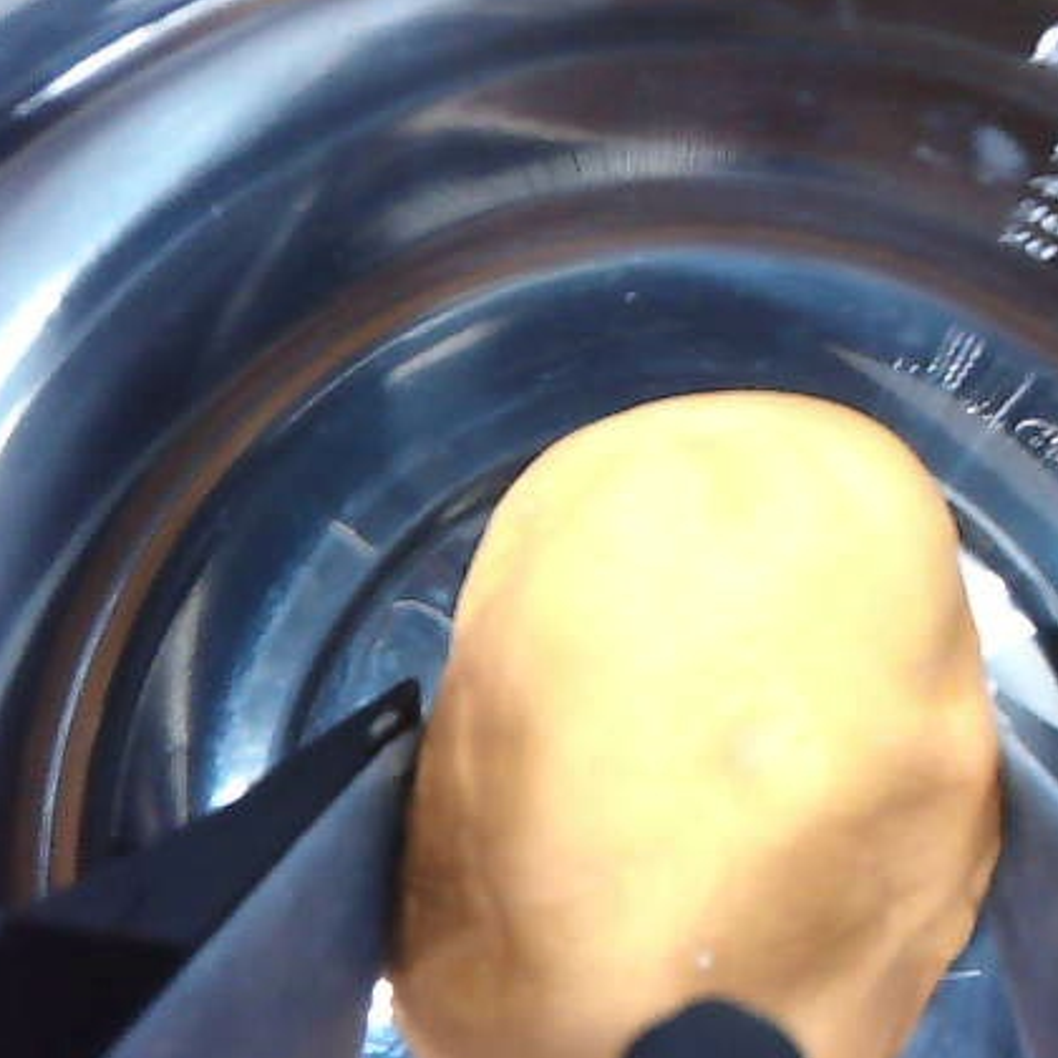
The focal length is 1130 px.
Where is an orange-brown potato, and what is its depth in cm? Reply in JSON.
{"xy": [711, 764], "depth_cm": 10.2}
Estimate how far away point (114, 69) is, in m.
0.111
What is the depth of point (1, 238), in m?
0.114
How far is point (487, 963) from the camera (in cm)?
10.4
